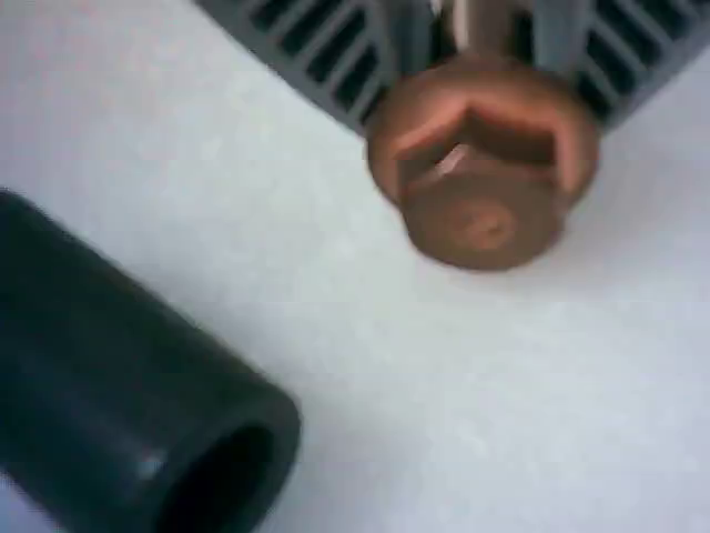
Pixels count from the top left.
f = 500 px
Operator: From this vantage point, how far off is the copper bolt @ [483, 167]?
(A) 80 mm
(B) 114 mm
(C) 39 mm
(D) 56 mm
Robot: D
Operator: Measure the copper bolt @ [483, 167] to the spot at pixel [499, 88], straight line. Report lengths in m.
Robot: 0.009 m.
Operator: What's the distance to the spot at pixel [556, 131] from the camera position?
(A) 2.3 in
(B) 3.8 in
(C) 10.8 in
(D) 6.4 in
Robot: A
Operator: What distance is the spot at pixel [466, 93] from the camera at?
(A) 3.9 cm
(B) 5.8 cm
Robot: B
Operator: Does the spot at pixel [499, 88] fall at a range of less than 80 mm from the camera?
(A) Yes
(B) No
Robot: A
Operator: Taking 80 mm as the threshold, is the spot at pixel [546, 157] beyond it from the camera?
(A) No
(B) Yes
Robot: A
